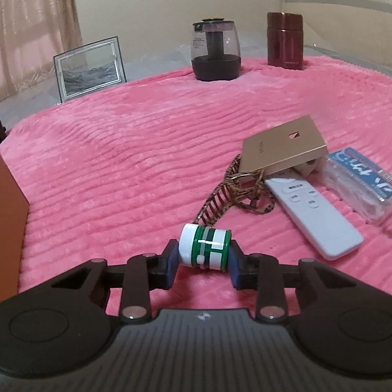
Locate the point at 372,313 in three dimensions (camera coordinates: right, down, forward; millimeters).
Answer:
(52, 36, 49)

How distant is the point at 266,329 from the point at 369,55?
125.9cm

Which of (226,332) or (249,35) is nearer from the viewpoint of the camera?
(226,332)

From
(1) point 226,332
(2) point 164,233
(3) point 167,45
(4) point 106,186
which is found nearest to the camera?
(1) point 226,332

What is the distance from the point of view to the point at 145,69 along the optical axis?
0.76 meters

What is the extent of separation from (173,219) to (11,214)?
0.18 meters

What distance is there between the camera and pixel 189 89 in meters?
0.45

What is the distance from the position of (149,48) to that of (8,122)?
82.0 centimetres

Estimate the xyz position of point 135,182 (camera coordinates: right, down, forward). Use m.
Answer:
(-0.065, -0.014, 0.249)

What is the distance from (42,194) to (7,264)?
12.4cm

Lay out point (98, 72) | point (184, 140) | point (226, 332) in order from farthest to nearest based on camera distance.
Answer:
point (98, 72) > point (184, 140) > point (226, 332)

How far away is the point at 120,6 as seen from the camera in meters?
0.87

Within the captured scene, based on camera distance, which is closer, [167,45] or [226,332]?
[226,332]

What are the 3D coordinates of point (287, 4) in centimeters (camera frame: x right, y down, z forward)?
(58.2, -122.6, 105.4)

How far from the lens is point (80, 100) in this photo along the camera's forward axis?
526 millimetres

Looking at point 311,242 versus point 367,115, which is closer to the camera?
point 311,242

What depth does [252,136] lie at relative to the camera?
0.28m

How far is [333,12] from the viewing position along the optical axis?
79.9 cm

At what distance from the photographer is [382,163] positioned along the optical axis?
0.23 m

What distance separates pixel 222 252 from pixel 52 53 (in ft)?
6.87

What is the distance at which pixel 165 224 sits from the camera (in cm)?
20.1

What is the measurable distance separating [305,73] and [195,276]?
58.8cm

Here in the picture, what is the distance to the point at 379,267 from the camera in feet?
0.44
